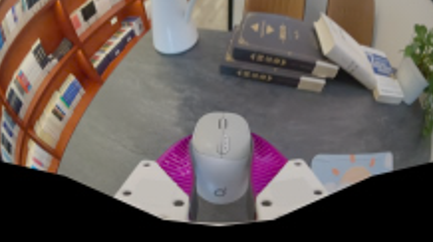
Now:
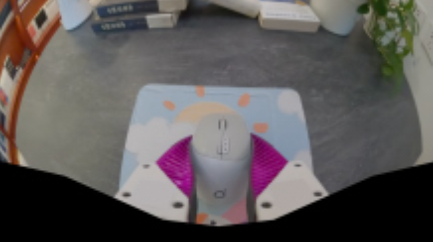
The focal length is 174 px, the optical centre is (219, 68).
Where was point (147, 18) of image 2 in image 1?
[301, 80]
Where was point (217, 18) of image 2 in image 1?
[348, 87]
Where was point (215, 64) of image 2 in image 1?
[357, 135]
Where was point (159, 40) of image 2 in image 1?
[313, 106]
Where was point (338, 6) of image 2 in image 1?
[414, 86]
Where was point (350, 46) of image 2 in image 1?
[411, 114]
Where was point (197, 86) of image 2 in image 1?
[350, 154]
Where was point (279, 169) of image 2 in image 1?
on the gripper
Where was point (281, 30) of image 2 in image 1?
[383, 103]
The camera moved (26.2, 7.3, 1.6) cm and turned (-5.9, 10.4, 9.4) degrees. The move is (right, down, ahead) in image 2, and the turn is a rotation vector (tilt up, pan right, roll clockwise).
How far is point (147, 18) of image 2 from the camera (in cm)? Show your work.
Match in image 1: (301, 80)
Lens distortion: too large to triangulate
Depth ~ 34.5 cm
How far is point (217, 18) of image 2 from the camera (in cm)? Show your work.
Match in image 1: (348, 87)
Lens distortion: too large to triangulate
Depth ~ 38.1 cm
